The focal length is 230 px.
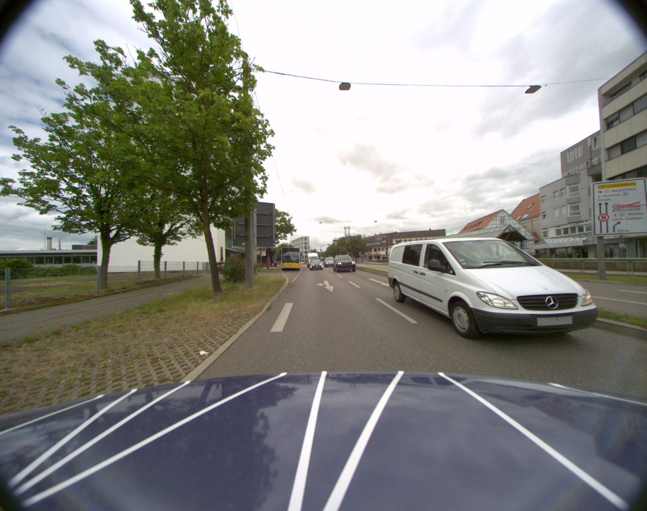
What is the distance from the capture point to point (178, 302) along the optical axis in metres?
7.72

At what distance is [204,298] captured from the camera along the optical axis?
8149mm

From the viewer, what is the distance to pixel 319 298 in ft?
29.8

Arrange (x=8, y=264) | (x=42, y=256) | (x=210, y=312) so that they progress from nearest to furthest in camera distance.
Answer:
(x=210, y=312) < (x=8, y=264) < (x=42, y=256)

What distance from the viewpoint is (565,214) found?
3642 centimetres

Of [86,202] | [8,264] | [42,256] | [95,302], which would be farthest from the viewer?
[42,256]

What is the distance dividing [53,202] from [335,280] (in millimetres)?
14940

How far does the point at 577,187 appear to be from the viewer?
35.6 m

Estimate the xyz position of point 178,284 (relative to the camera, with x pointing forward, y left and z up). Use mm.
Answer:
(14110, 9115, -1608)

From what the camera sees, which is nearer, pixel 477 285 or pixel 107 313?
pixel 477 285

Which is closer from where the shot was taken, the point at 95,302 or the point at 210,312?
the point at 210,312

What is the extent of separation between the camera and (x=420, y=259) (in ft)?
19.8

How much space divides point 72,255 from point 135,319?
168 ft

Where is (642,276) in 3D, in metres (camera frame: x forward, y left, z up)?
(14.53, -20.33, -1.17)

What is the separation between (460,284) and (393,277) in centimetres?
303

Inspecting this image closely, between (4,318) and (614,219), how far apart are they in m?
25.3

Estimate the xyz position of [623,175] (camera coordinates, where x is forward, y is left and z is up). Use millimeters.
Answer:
(27159, -35654, 9814)

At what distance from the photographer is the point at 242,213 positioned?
9603mm

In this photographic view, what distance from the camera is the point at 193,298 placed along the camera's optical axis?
8.42m

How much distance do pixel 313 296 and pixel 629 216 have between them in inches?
678

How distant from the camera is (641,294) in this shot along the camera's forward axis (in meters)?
8.96

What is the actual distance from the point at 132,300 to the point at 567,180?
174ft
